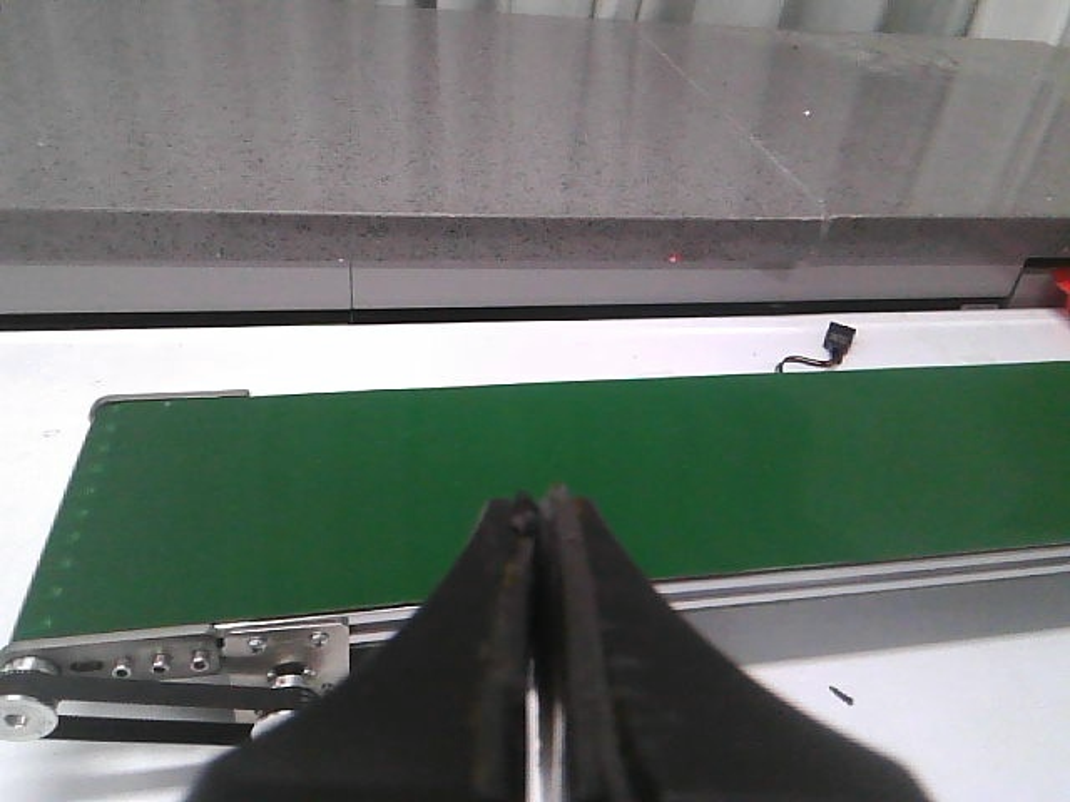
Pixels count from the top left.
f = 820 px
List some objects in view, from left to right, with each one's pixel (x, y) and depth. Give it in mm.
- green conveyor belt: [223, 508]; 384 mm
- black cable connector: [838, 340]; 668 mm

